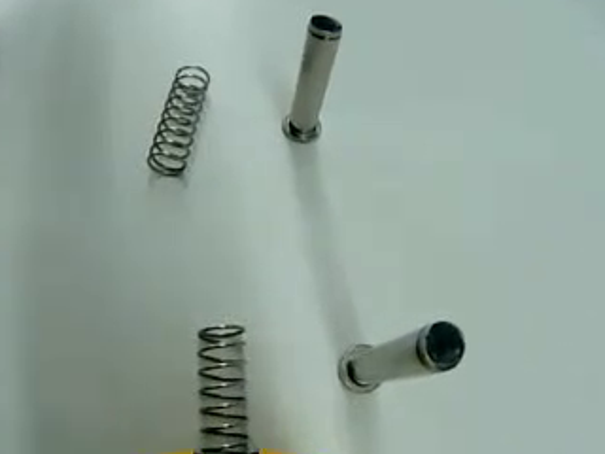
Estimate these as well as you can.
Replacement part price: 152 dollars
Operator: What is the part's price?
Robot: The replacement part costs 152 dollars.
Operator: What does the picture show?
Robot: Two metal coil springs and two upright cylindrical pins with flanged bases are seen against a pale surface, with a bit of yellow at the bottom edge.
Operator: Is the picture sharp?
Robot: No, it looks somewhat soft and low in resolution.
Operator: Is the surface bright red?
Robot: No, the surface is a pale whitish colour.
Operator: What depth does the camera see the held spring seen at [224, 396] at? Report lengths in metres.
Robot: 0.120 m
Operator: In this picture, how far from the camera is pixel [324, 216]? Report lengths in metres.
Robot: 0.155 m
